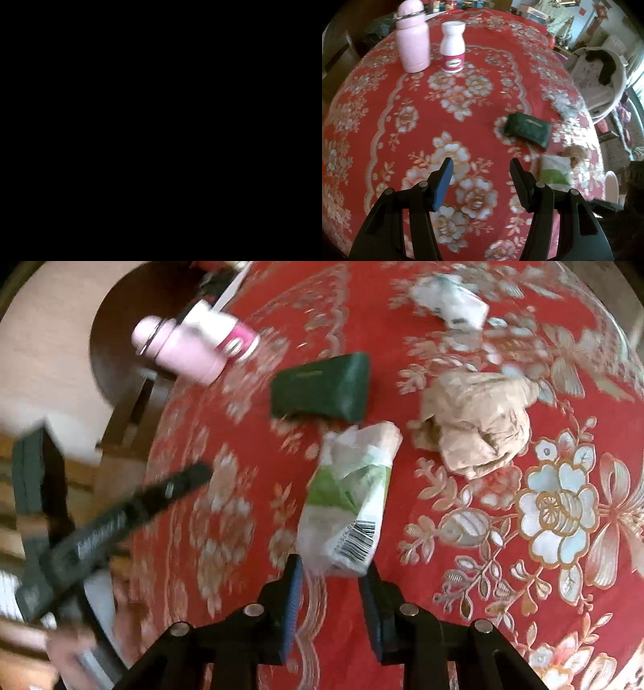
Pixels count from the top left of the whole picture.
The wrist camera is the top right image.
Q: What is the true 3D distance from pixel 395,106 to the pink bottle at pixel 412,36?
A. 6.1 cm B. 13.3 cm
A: B
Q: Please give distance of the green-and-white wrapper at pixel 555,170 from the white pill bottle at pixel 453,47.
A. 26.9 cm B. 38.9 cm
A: A
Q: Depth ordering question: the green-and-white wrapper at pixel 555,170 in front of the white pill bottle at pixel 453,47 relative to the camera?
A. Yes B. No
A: A
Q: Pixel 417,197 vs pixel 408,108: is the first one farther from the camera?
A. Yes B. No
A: B
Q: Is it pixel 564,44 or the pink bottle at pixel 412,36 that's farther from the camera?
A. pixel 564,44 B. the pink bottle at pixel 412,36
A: A
